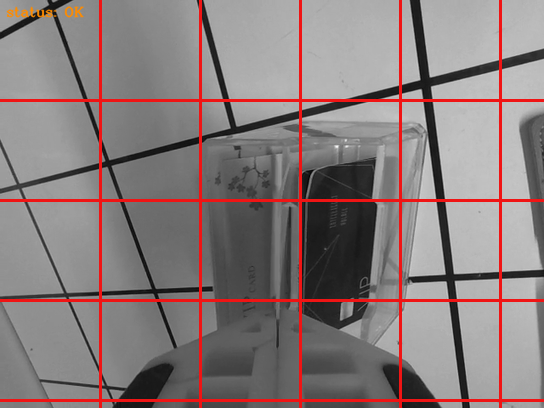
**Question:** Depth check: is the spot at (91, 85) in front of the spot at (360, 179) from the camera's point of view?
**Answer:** no

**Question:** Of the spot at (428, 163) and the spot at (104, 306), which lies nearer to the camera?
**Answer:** Should be the spot at (428, 163).

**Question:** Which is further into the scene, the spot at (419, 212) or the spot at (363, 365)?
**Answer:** The farther one is the spot at (419, 212).

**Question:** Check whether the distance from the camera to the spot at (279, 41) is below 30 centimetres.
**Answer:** yes

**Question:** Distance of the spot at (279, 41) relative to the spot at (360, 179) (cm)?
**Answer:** Somewhere around 8.4 centimetres.

